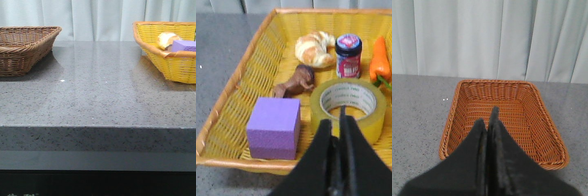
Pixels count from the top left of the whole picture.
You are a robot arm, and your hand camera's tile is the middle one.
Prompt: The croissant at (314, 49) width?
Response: around 2.6 inches

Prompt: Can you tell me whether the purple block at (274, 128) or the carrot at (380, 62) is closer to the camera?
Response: the purple block

